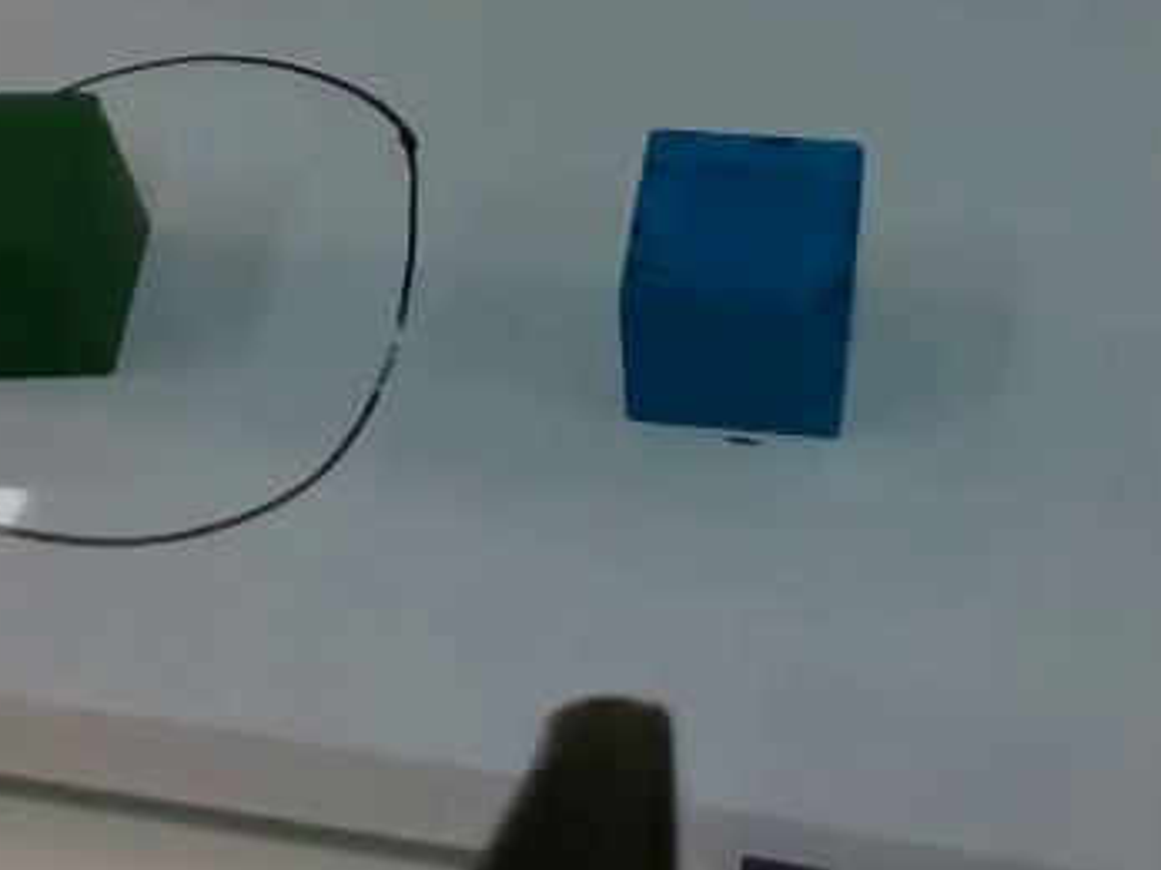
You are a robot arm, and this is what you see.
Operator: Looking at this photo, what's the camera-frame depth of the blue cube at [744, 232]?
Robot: Its depth is about 0.441 m.
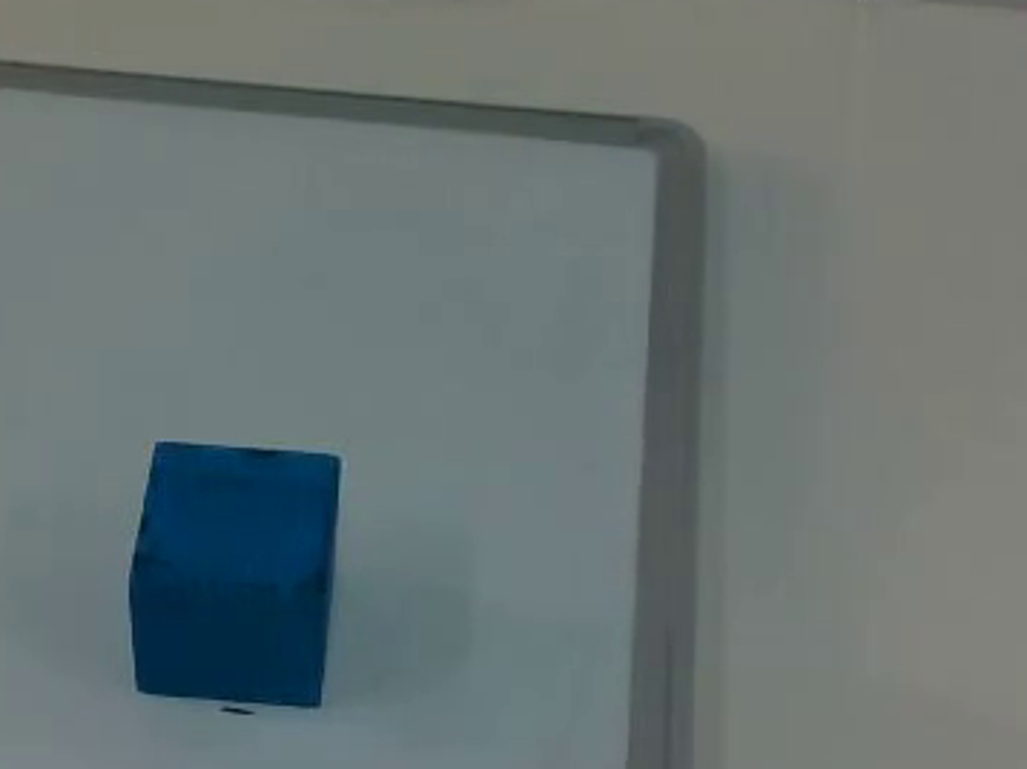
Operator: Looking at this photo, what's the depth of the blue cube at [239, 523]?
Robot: Its depth is about 0.441 m.
